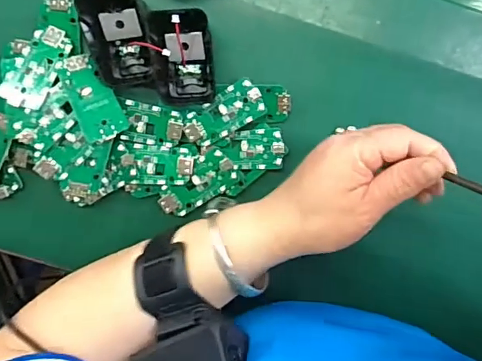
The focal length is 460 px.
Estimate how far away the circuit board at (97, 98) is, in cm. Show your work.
Opposite edges: (70, 56), (111, 139)
Real span ~ 7.0 cm
Span in the image = sqrt((111 - 70)**2 + (139 - 56)**2) = 93 px
Distance from the camera = focal length * real span / span in the image = 460 * 7.0 / 93 = 34.6 cm
